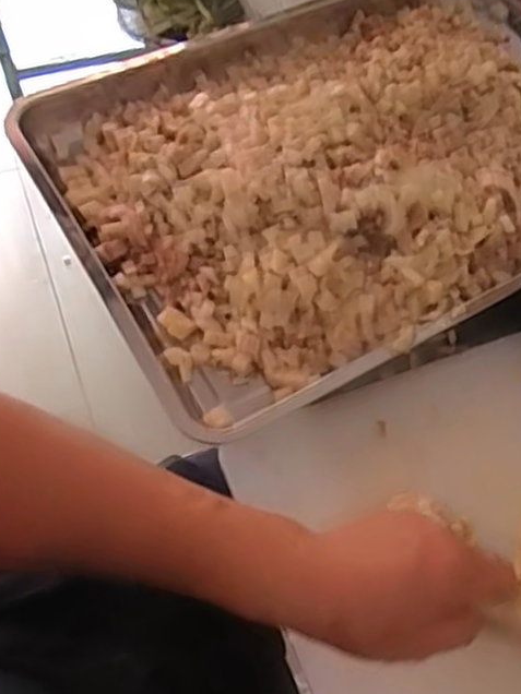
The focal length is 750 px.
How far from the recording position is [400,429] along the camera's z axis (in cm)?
56.1

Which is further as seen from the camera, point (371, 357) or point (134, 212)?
point (134, 212)

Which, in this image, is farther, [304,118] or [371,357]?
[304,118]

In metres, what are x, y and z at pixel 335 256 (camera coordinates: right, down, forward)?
(0.062, -0.071, 0.601)

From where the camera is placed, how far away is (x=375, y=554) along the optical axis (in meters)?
0.383

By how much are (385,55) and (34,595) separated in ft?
1.861

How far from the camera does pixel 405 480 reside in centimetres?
54.1

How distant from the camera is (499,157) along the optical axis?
0.666 m

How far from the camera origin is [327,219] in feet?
2.017

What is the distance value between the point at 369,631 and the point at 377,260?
327 mm

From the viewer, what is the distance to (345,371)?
1.859ft

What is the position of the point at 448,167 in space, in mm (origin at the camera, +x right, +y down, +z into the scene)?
(163, -153, 638)

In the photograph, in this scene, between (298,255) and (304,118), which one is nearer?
(298,255)

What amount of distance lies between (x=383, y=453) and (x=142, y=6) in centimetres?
90.7

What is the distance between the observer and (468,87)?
0.696 metres

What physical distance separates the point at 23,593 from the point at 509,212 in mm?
480

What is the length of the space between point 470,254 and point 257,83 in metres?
0.279

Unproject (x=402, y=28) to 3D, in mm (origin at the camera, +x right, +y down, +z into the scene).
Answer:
(149, -325, 778)

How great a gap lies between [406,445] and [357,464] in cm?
4.2

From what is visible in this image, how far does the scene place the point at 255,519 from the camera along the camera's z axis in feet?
1.281

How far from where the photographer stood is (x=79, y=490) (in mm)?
378
